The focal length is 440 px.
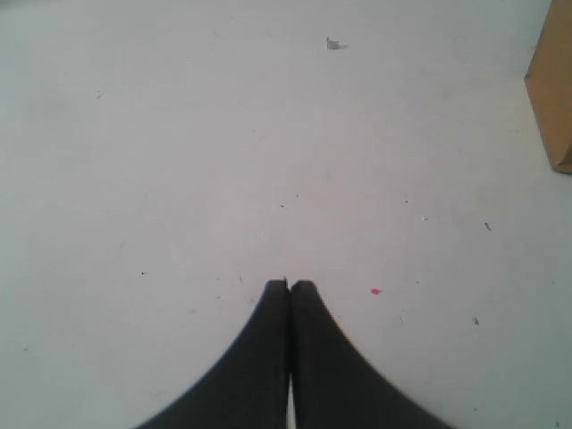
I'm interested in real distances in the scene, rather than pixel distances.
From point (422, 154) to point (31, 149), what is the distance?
299 mm

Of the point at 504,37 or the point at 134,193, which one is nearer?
the point at 134,193

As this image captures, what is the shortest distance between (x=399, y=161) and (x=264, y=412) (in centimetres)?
26.6

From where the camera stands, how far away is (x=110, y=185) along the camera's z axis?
31.4 cm

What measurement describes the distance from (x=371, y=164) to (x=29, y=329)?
229 millimetres

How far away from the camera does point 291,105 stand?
365 millimetres

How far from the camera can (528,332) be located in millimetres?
214

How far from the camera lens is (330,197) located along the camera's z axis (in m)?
0.289

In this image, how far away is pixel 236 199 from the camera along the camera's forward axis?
11.57 inches

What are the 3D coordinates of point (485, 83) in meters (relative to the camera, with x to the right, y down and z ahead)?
(0.165, -0.091, 0.363)

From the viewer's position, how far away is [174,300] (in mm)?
241

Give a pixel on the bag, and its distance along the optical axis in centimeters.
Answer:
(554, 98), 29.5 centimeters

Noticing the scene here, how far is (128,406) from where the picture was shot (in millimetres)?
202

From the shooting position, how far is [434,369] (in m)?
0.204

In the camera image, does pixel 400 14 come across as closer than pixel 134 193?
No

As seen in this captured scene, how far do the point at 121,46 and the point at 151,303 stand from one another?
31.7 cm

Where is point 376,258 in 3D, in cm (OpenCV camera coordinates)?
(5.3, 3.7, 25.1)

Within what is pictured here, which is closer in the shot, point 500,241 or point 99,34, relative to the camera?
point 500,241
